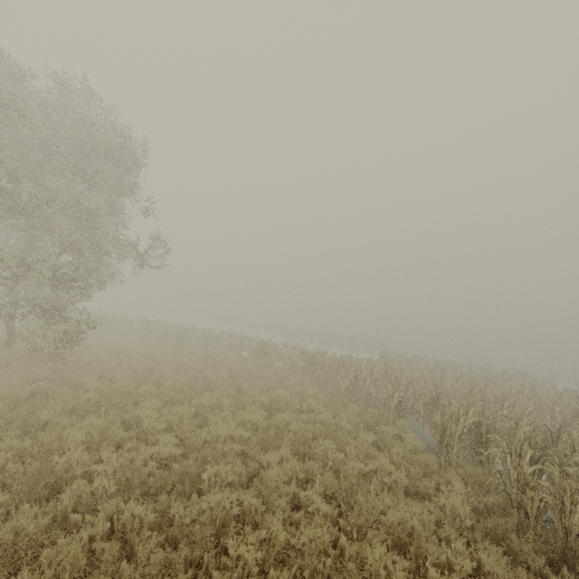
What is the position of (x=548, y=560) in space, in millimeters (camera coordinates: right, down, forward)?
(4361, 4559, 4871)

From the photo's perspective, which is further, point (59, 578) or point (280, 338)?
point (280, 338)

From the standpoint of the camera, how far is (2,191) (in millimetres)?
9055

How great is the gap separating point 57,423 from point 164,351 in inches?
416

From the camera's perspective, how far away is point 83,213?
11.3 meters

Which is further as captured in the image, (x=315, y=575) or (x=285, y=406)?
(x=285, y=406)

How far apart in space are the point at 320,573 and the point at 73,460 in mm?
4821

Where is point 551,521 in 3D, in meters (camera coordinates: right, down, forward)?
(4.68, 4.14, 5.17)

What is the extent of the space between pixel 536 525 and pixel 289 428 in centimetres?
615

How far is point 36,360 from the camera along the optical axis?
11.7 m

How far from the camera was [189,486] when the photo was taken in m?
5.61

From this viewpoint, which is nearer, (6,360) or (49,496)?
(49,496)

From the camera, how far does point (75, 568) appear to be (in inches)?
132

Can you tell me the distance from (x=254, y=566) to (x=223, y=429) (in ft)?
12.5

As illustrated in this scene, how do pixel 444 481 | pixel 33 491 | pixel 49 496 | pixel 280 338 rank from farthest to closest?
pixel 280 338 > pixel 444 481 > pixel 49 496 > pixel 33 491

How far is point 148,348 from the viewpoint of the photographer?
62.3 ft

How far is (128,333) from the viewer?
76.9 ft

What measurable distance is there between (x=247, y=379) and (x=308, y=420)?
4759 millimetres

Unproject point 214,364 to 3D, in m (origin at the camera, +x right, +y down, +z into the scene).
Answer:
(-4.11, 4.11, 15.93)

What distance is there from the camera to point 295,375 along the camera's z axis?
1791 cm

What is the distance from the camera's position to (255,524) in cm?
499

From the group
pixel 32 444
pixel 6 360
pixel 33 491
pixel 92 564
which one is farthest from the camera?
pixel 6 360

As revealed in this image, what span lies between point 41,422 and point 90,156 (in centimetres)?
1056
